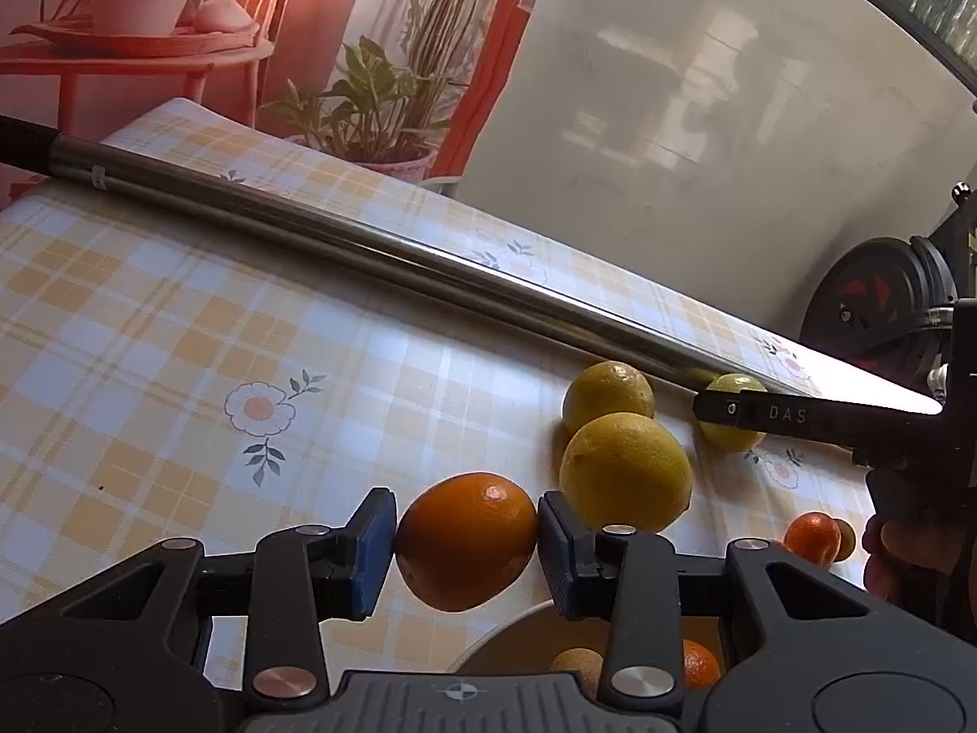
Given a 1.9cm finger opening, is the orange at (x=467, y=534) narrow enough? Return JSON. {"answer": false}
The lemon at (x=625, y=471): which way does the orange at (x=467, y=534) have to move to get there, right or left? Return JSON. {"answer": "right"}
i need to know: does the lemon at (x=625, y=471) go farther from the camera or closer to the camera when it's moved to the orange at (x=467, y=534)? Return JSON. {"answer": "closer"}
